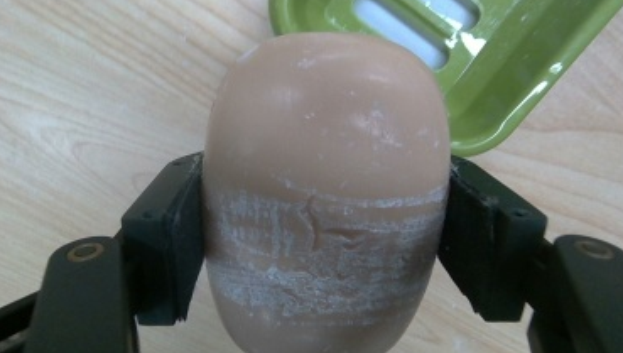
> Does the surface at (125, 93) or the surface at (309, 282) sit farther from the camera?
the surface at (125, 93)
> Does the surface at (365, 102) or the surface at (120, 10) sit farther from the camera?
the surface at (120, 10)
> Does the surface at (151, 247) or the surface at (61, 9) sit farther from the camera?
the surface at (61, 9)
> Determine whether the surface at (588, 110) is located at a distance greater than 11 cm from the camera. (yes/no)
yes
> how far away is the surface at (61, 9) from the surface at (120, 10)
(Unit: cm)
2.5 cm
